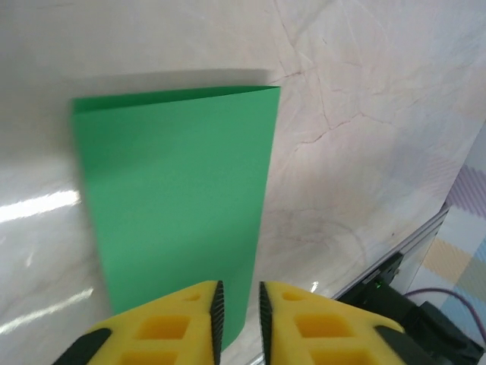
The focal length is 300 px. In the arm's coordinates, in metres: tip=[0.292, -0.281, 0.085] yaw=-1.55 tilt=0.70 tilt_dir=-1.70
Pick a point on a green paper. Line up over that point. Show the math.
Green paper: at (175, 161)
Going straight down, the gripper lands at: (150, 206)
Gap right in the picture ≈ 0.014 m
Gap up in the picture ≈ 0.018 m
Picture right, in the arm's axes = (cos(yaw), sin(yaw)) = (cos(-1.55), sin(-1.55)) = (0.021, -1.000)
Picture up, in the arm's axes = (-sin(yaw), cos(yaw)) = (1.000, 0.021)
Move = gap right × picture right + gap up × picture up = 0.014 × (0.021, -1.000) + 0.018 × (1.000, 0.021) = (0.018, -0.014) m
New position = tip + move = (0.292, -0.281) + (0.018, -0.014) = (0.310, -0.295) m
Length of the move = √(0.018² + (-0.014)²) = 0.023 m
Lined up to begin with (within 0.02 m)? 0.023 ≥ 0.02, so no
